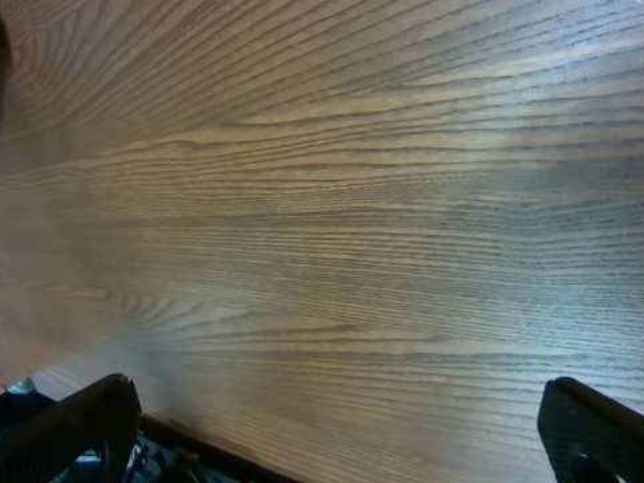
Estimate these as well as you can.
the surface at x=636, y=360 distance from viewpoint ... 22.5 cm.
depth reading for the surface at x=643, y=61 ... 18.0 cm.
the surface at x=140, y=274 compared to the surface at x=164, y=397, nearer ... The surface at x=140, y=274.
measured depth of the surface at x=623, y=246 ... 21.0 cm.
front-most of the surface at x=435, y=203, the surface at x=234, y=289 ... The surface at x=435, y=203.
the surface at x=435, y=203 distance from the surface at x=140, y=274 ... 35.9 cm.
